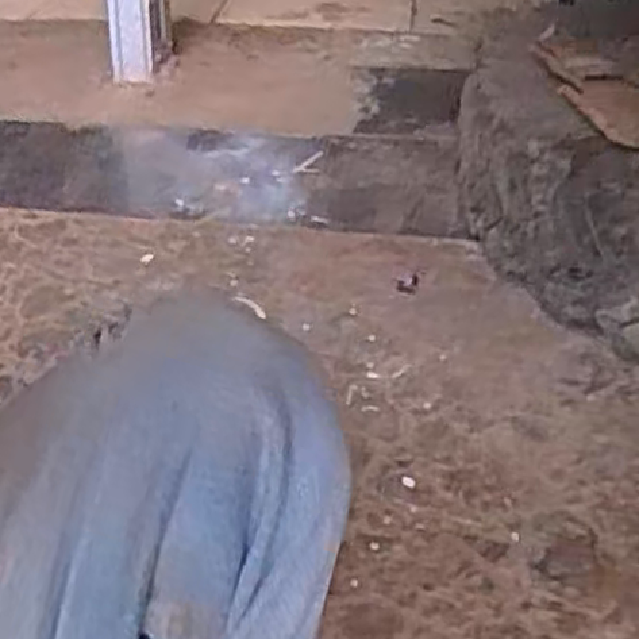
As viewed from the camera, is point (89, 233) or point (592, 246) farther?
point (89, 233)

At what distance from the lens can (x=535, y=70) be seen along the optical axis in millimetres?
1082

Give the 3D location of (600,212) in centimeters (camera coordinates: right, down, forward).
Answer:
(27.0, -10.5, 94.7)

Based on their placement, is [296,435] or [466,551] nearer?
[296,435]

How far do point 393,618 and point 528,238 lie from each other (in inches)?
17.38

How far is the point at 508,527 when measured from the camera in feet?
2.909

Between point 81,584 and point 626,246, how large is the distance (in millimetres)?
730

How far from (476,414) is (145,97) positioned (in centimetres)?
85.0

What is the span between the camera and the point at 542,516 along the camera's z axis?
0.896 meters

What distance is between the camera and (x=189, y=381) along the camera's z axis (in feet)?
1.158

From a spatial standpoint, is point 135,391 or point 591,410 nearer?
point 135,391

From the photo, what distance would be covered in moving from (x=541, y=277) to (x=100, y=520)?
31.26 inches

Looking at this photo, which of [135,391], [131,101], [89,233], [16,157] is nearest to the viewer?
[135,391]

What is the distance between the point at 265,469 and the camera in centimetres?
35.8

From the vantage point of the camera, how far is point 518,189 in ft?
3.418

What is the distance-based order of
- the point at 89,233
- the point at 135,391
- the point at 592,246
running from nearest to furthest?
1. the point at 135,391
2. the point at 592,246
3. the point at 89,233

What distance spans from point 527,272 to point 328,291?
0.229 meters

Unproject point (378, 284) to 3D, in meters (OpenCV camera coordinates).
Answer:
(0.071, -0.044, 1.163)

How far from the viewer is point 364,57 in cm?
174.3

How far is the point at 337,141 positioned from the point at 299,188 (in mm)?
183

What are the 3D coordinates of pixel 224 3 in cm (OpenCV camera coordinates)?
(-22.3, -75.1, 217.8)

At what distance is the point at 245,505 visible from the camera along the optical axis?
1.169 ft

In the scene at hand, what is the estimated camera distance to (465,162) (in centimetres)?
112.8
